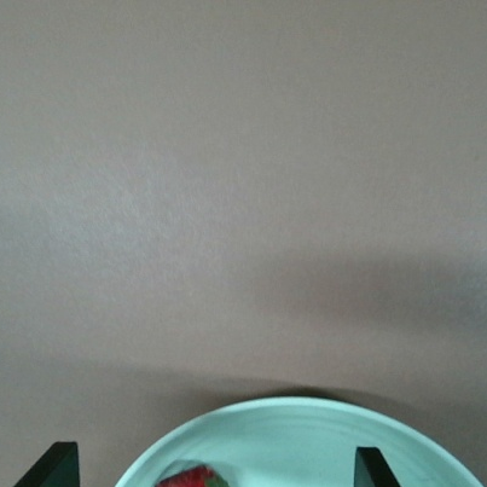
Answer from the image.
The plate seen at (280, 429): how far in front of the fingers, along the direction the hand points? 0.056 m.
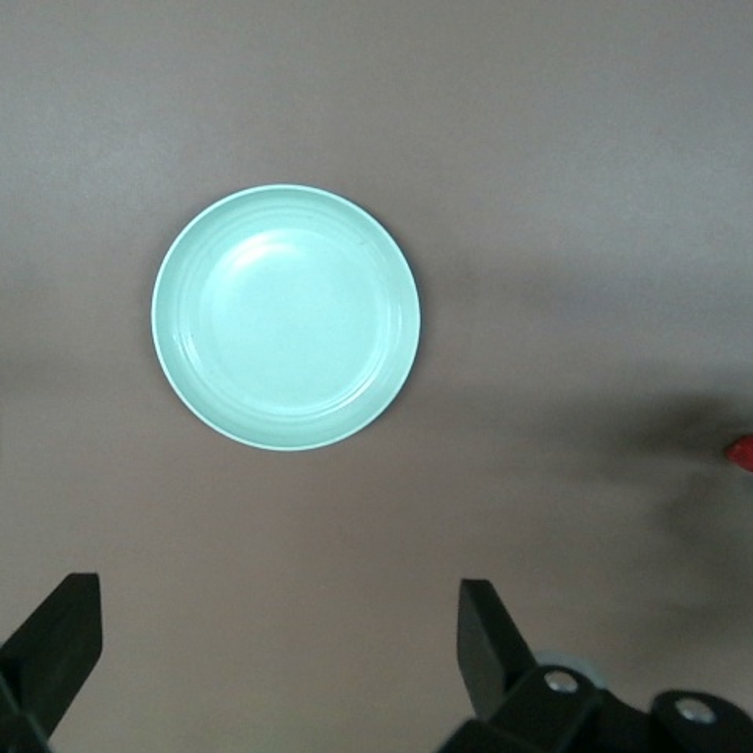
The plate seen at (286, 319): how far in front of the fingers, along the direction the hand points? 0.316 m.
